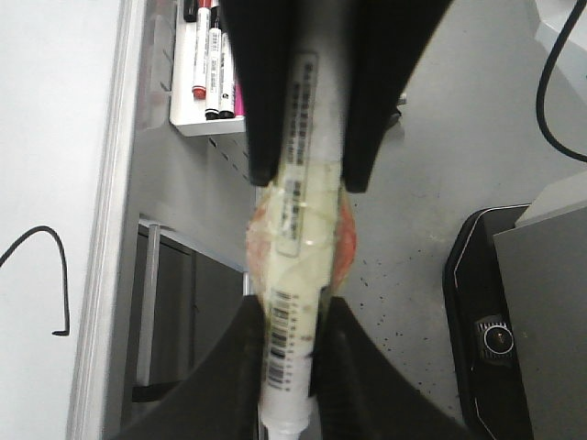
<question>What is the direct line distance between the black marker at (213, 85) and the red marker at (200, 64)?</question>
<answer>They're about 3.3 centimetres apart.</answer>
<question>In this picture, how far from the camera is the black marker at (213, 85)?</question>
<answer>Depth: 47.7 centimetres.</answer>
